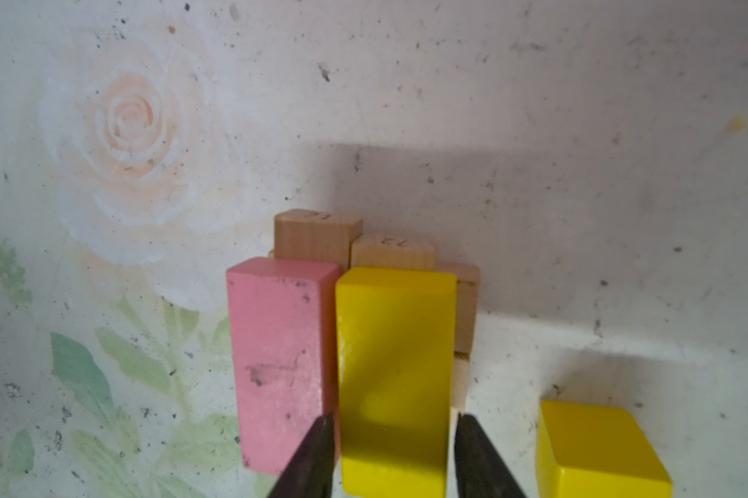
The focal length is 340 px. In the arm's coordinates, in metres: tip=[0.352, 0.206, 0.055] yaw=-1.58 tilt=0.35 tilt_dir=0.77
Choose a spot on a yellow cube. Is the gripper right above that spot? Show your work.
Yellow cube: at (600, 466)
Spot straight below the gripper: (390, 435)
Offset right in the picture ~ 0.058 m
Offset up in the picture ~ -0.011 m
Picture right, in the arm's axes = (cos(yaw), sin(yaw)) = (cos(-1.58), sin(-1.58)) = (-0.009, -1.000)
Picture up, in the arm's axes = (-sin(yaw), cos(yaw)) = (1.000, -0.009)
Move = offset right * picture right + offset up * picture up = 0.058 * (-0.009, -1.000) + (-0.011) * (1.000, -0.009) = (-0.012, -0.058) m
New position = tip + move = (0.352, 0.206) + (-0.012, -0.058) = (0.340, 0.148) m
Distance to move = sqrt((-0.012)**2 + (-0.058)**2) = 0.059 m
Lined up (within 0.02 m)? 0.059 >= 0.02, so no
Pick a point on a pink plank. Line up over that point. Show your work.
Pink plank: at (278, 360)
Spot straight below the gripper: (390, 435)
Offset right in the picture ~ -0.032 m
Offset up in the picture ~ 0.018 m
Picture right, in the arm's axes = (cos(yaw), sin(yaw)) = (cos(-1.58), sin(-1.58)) = (-0.009, -1.000)
Picture up, in the arm's axes = (-sin(yaw), cos(yaw)) = (1.000, -0.009)
Move = offset right * picture right + offset up * picture up = -0.032 * (-0.009, -1.000) + 0.018 * (1.000, -0.009) = (0.018, 0.032) m
New position = tip + move = (0.352, 0.206) + (0.018, 0.032) = (0.370, 0.238) m
Distance to move = sqrt(0.018**2 + 0.032**2) = 0.037 m
Lined up before moving (within 0.02 m)? 0.037 >= 0.02, so no
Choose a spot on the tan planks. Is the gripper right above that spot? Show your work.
Tan planks: at (317, 235)
Spot straight below the gripper: (390, 435)
Offset right in the picture ~ -0.026 m
Offset up in the picture ~ 0.049 m
Picture right, in the arm's axes = (cos(yaw), sin(yaw)) = (cos(-1.58), sin(-1.58)) = (-0.009, -1.000)
Picture up, in the arm's axes = (-sin(yaw), cos(yaw)) = (1.000, -0.009)
Move = offset right * picture right + offset up * picture up = -0.026 * (-0.009, -1.000) + 0.049 * (1.000, -0.009) = (0.049, 0.026) m
New position = tip + move = (0.352, 0.206) + (0.049, 0.026) = (0.401, 0.232) m
Distance to move = sqrt(0.049**2 + 0.026**2) = 0.055 m
Lined up (within 0.02 m)? 0.055 >= 0.02, so no
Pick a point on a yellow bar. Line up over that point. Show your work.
Yellow bar: at (391, 365)
Spot straight below the gripper: (390, 435)
Offset right in the picture ~ 0.001 m
Offset up in the picture ~ 0.021 m
Picture right, in the arm's axes = (cos(yaw), sin(yaw)) = (cos(-1.58), sin(-1.58)) = (-0.009, -1.000)
Picture up, in the arm's axes = (-sin(yaw), cos(yaw)) = (1.000, -0.009)
Move = offset right * picture right + offset up * picture up = 0.001 * (-0.009, -1.000) + 0.021 * (1.000, -0.009) = (0.021, -0.001) m
New position = tip + move = (0.352, 0.206) + (0.021, -0.001) = (0.373, 0.205) m
Distance to move = sqrt(0.021**2 + (-0.001)**2) = 0.021 m
Lined up before moving (within 0.02 m)? 0.021 >= 0.02, so no
